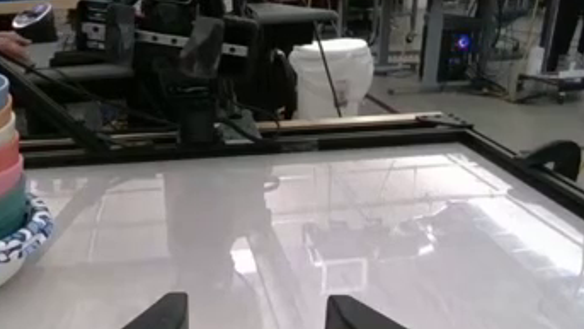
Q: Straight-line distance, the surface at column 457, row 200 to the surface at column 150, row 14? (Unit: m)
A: approximately 0.391 m
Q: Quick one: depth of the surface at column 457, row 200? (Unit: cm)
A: approximately 64.8 cm
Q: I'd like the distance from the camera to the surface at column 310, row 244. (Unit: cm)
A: approximately 54.0 cm
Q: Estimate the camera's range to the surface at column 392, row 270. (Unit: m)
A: approximately 0.497 m
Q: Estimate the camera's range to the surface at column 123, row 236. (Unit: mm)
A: approximately 545 mm
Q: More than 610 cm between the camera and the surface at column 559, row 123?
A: no
